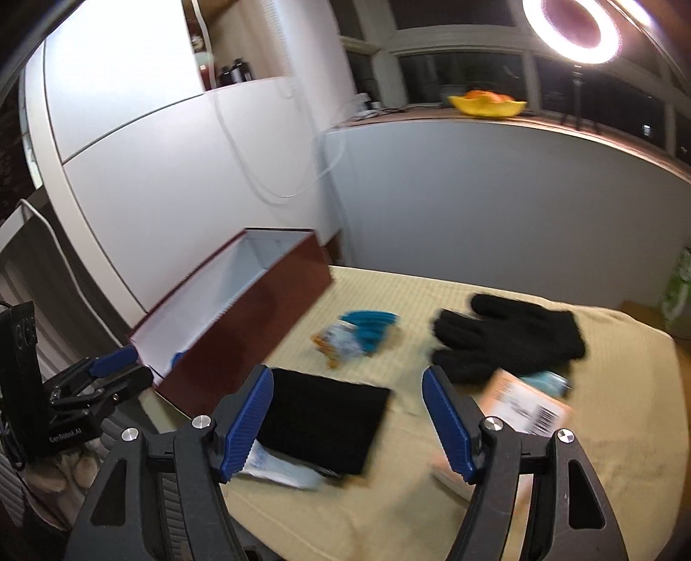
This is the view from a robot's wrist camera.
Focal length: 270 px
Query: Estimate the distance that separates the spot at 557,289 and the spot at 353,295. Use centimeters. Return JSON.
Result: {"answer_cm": 64.6}
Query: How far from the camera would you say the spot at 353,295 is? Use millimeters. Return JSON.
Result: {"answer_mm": 410}
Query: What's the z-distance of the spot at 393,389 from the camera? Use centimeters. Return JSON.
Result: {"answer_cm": 27.7}
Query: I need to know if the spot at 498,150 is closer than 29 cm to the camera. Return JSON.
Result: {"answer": false}
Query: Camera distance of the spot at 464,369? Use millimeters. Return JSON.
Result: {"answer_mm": 243}
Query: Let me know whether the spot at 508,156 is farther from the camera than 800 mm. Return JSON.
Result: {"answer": false}
